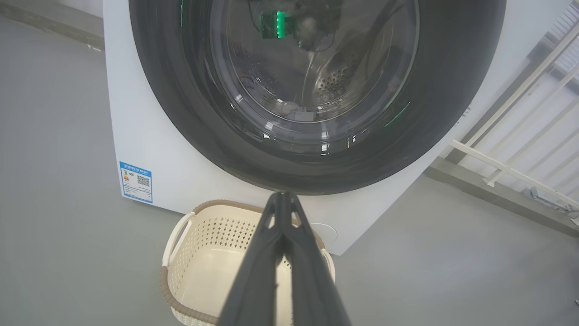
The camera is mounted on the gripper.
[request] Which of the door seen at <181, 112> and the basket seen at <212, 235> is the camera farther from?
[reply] basket
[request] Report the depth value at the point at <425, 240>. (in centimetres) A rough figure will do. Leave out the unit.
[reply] 90
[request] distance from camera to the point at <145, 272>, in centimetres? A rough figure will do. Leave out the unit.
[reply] 44
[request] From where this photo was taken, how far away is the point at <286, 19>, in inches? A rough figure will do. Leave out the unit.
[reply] 12
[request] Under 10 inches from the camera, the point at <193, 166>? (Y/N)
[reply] N
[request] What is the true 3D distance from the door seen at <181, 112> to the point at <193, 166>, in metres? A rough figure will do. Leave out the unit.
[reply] 0.13
